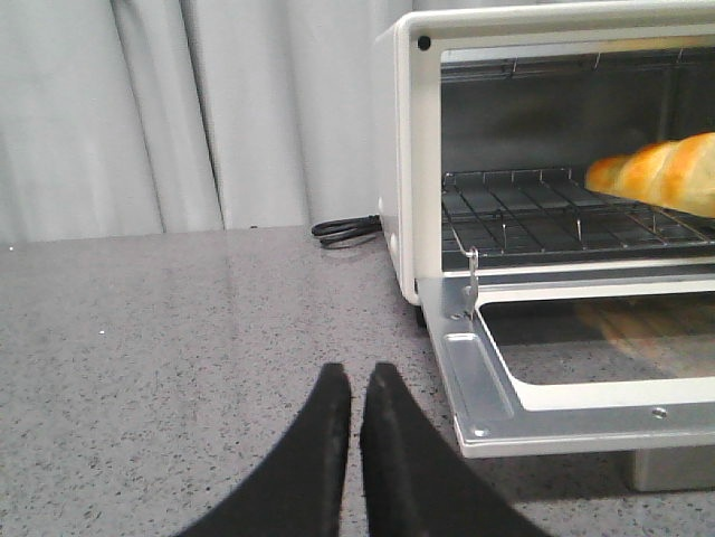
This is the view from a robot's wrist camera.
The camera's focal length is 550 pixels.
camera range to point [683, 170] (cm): 34.4
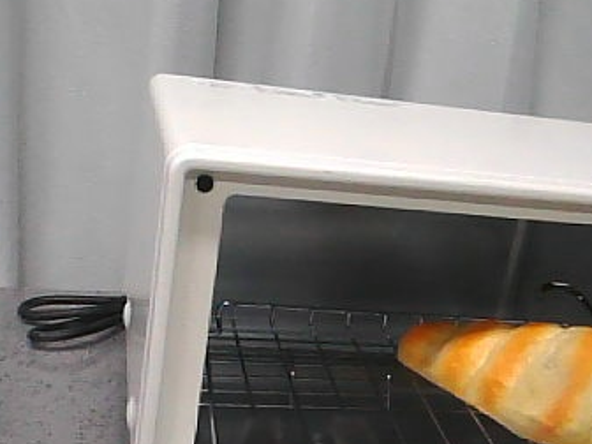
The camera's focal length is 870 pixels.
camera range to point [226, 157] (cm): 36.4
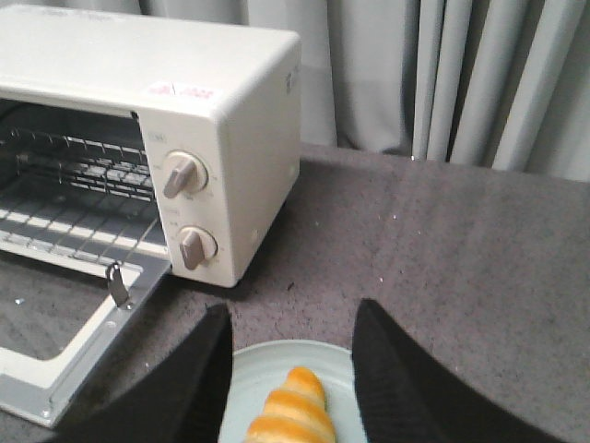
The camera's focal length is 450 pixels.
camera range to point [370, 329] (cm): 9.7
